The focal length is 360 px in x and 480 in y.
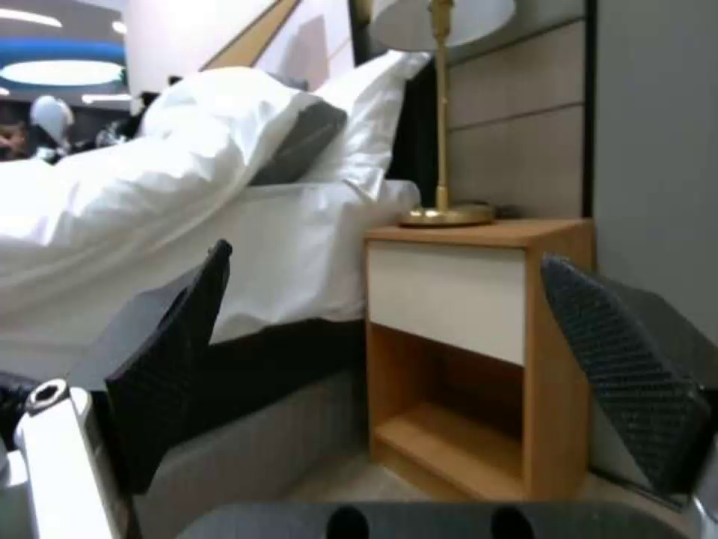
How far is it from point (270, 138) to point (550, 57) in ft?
1.954

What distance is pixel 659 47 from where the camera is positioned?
2.054 ft

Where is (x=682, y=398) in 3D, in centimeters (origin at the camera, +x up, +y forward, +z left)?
(-1.8, 7.0, -6.3)

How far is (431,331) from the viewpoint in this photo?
699mm

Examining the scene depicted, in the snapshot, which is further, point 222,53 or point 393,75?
point 222,53

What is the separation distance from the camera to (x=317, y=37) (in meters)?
1.197

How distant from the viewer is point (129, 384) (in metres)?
0.074

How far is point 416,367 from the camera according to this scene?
95.4cm

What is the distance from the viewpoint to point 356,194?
31.83 inches

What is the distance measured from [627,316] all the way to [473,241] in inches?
21.16

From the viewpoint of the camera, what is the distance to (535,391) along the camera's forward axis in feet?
1.903

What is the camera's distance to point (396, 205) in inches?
34.91

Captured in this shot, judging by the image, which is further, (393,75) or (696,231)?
(393,75)

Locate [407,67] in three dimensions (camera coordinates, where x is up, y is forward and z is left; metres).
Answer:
(0.388, 0.923, -0.124)

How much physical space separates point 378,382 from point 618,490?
510mm

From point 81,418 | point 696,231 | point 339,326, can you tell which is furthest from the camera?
point 339,326

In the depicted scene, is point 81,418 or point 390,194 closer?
point 81,418

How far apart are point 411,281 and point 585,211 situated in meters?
0.379

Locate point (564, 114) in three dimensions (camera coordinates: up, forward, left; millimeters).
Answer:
(244, 750, -427)

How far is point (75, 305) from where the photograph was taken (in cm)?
49.5

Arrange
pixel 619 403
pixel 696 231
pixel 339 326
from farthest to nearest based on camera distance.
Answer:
pixel 339 326
pixel 696 231
pixel 619 403

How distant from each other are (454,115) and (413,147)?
0.125m

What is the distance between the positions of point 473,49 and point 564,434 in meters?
0.677
